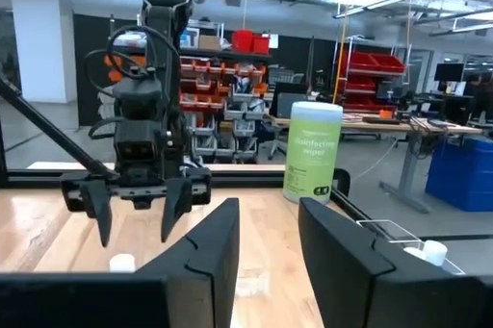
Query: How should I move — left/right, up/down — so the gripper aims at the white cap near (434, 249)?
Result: Right 21.4 cm and down 16.9 cm.
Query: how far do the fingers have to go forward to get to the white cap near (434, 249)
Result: 19.9 cm.
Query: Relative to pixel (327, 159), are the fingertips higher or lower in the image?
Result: Lower.
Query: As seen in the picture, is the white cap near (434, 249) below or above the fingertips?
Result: Below.
